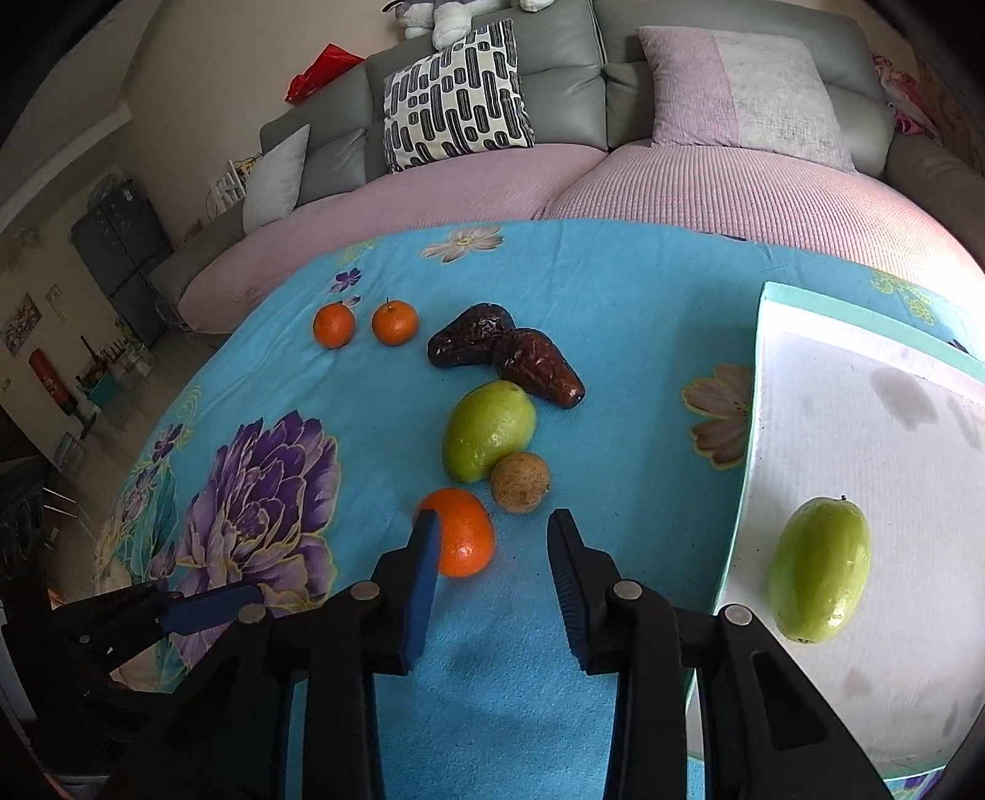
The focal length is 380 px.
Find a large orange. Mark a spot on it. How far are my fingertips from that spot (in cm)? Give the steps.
Where the fingertips would meet: at (493, 527), depth ≈ 12.9 cm
Large orange: at (466, 526), depth ≈ 13.4 cm
Ahead = object depth - fingertip depth = 13.4 - 12.9 = 0.5 cm
Right of the fingertips ≈ -1.0 cm
Down from the fingertips ≈ 0.1 cm
Total distance = sqrt(ahead^2 + right^2 + down^2) = sqrt(0.5^2 + (-1.0)^2 + 0.1^2) = 1.1 cm
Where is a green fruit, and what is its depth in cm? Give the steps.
Position in the image: (494, 420)
Edge pixels: (442, 461), (528, 397)
Size in pixels = sqrt((528 - 442)^2 + (461 - 397)^2) = 107 px
Physical size ≈ 4.8 cm
Depth = focal length * physical size / size in pixels = 380 * 4.8 / 107 = 17.0 cm
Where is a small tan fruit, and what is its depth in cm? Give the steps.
Position in the image: (521, 479)
Edge pixels: (520, 452), (520, 513)
Size in pixels = 513 - 452 = 61 px
Physical size ≈ 2.5 cm
Depth = focal length * physical size / size in pixels = 380 * 2.5 / 61 = 15.6 cm
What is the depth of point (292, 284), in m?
0.427
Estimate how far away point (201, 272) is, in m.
1.130
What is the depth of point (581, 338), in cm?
21.9
